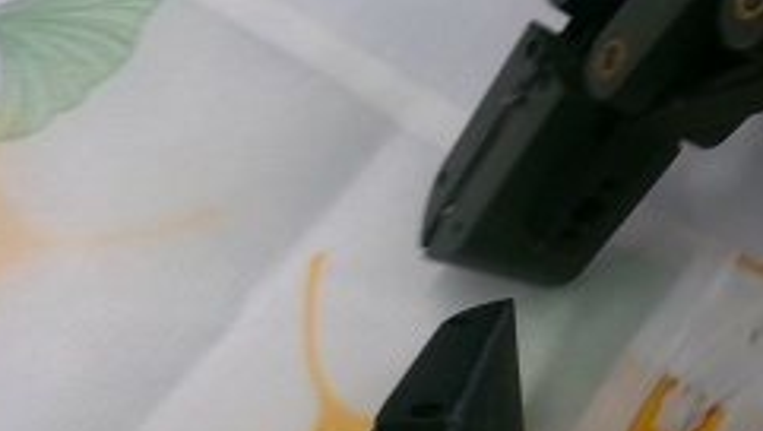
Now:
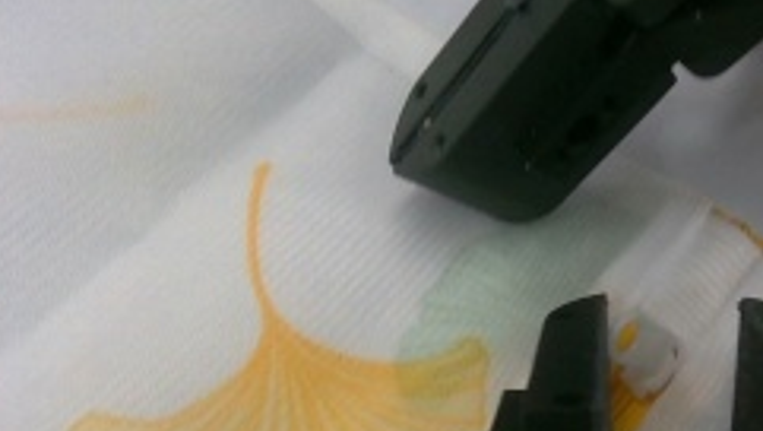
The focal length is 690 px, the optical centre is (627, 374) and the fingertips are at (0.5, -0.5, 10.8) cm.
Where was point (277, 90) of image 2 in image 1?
[326, 182]
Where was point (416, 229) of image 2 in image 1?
[454, 303]
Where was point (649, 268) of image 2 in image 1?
[681, 322]
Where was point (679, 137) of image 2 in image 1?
[706, 184]
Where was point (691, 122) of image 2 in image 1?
[718, 169]
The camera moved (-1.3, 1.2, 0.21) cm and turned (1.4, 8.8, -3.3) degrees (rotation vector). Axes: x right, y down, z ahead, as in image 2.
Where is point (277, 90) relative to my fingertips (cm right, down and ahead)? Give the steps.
Same point in image 1: (326, 182)
Lens distortion: small
Without the rotation = (326, 182) rotated by (-1.4, -8.8, 3.3) degrees = (205, 163)
Shift in y = 163 − 90 = 73 px
Pixels from centre = 163 − 374 = -211 px
Depth = (focal length × move down − pixels from centre × move ahead) ÷ shift = (690 × 1.2 − (-211) × 0.21) ÷ 73 = (828 − (-44.31)) ÷ 73 = 872.31 ÷ 73 = 11.9 cm
Right of the camera = (x − centre x) × depth ÷ focal length = (277 − 627) × 11.9 ÷ 690 = -6.0 cm
Down from the camera = (y − centre y) × depth ÷ focal length = (90 − 374) × 11.9 ÷ 690 = -4.9 cm
From the fingertips = (right, down, depth) − fingertips = (-6.0, -4.9, 11.9) − (0.5, -0.5, 10.8) = (-6.5, -4.4, 1.1) cm
Between the fingers? no
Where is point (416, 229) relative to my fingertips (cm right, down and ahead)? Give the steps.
Same point in image 1: (454, 303)
Lens distortion: small
Without the rotation = (454, 303) rotated by (-1.4, -8.8, 3.3) degrees = (341, 303)
Shift in x = 341 − 416 = -75 px
Pixels from centre = 341 − 627 = -286 px
Depth = (focal length × move right − pixels from centre × move ahead) ÷ shift = (690 × (-1.3) − (-286) × 0.21) ÷ (-75) = (-897 − (-60.06)) ÷ (-75) = -836.94 ÷ (-75) = 11.2 cm
Right of the camera = (x − centre x) × depth ÷ focal length = (416 − 627) × 11.2 ÷ 690 = -3.4 cm
Down from the camera = (y − centre y) × depth ÷ focal length = (229 − 374) × 11.2 ÷ 690 = -2.4 cm
From the fingertips = (right, down, depth) − fingertips = (-3.4, -2.4, 11.2) − (0.5, -0.5, 10.8) = (-3.9, -1.9, 0.4) cm
Between the fingers? maybe
